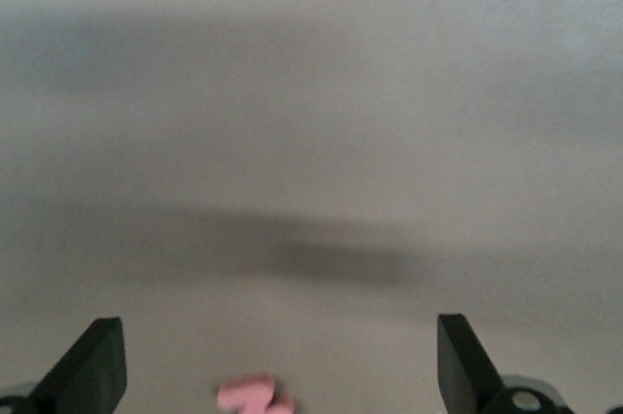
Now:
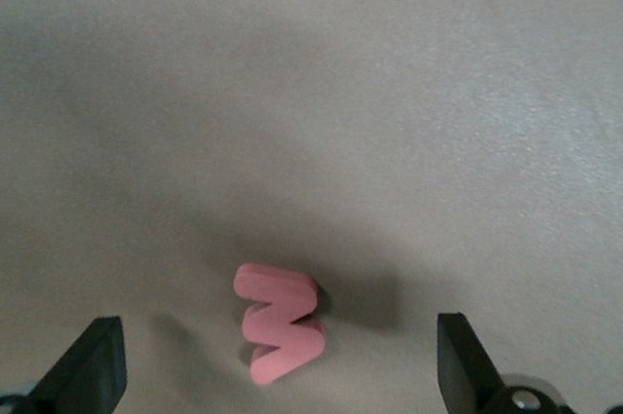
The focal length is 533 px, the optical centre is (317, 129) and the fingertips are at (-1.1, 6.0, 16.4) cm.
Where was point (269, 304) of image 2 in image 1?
[247, 405]
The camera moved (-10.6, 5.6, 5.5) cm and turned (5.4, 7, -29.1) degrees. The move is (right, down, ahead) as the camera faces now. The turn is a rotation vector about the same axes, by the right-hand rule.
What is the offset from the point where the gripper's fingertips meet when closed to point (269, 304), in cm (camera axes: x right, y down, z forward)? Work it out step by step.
Match in image 1: (247, 405)
Lens distortion: small
With the camera's turn undone = (247, 405) rotated by (-5.4, -7, 29.1) degrees = (24, 389)
Shift in x = 24 - 269 = -245 px
Pixels from centre = 24 - 317 = -293 px
Depth = (focal length * move right - pixels from centre * move ahead) / shift = (533 * (-10.6) - (-293) * 5.5) / (-245) = (-5649.8 - (-1611.5)) / (-245) = -4038.3 / (-245) = 16.5 cm
Right of the camera = (x - centre x) * depth / focal length = (269 - 317) * 16.5 / 533 = -1.5 cm
Down from the camera = (y - centre y) * depth / focal length = (304 - 129) * 16.5 / 533 = 5.4 cm
Offset = (right, down, depth) - fingertips = (-1.5, 5.4, 16.5) - (-1.1, 6.0, 16.4) = (-0.4, -0.6, 0.1) cm
Between the fingers? yes
